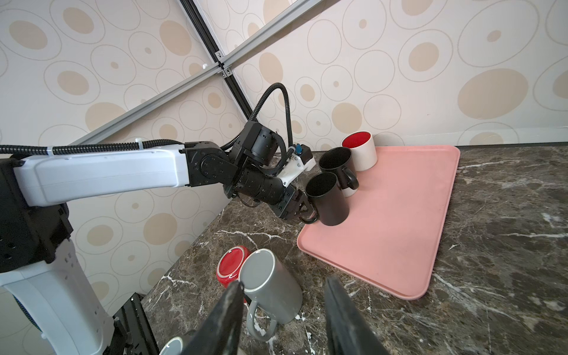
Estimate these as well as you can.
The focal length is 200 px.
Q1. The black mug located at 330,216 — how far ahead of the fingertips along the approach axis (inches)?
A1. The black mug located at 330,216 is 12.3 inches ahead.

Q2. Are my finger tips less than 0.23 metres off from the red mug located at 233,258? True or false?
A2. False.

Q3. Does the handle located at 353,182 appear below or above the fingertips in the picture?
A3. The handle located at 353,182 appears above the fingertips in the picture.

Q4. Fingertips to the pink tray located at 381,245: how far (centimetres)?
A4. 36.3 centimetres.

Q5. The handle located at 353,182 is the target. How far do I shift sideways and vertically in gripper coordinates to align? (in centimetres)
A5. In the gripper's own frame, pointing the fingers straight at the handle located at 353,182 calls for a shift of 16.5 centimetres right and 13.1 centimetres down.

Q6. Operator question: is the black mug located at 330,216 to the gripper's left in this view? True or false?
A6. False.

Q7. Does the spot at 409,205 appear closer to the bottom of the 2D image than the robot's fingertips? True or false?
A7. False.

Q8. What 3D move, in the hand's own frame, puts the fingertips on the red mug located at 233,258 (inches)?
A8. Move 4.2 inches left, 10.2 inches down and 9.9 inches forward.

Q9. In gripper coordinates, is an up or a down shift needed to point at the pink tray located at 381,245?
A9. It's down in the gripper's frame.

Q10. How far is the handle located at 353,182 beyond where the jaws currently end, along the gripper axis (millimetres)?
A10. Around 337 millimetres forward.

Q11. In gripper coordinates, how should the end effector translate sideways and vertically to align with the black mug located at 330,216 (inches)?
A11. You'd move 4.4 inches right and 7.9 inches down.

